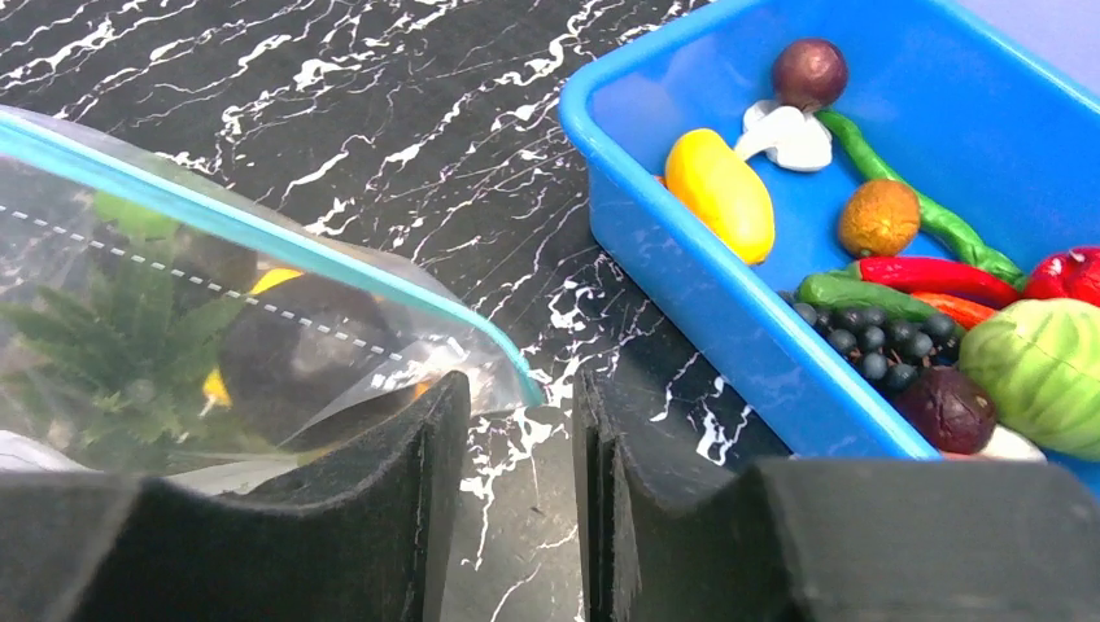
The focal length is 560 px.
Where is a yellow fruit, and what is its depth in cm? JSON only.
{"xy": [712, 180], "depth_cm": 39.8}
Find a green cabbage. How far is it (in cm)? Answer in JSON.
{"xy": [1029, 355], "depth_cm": 32.0}
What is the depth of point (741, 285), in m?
0.278
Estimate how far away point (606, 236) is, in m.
0.405
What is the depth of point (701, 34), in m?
0.365
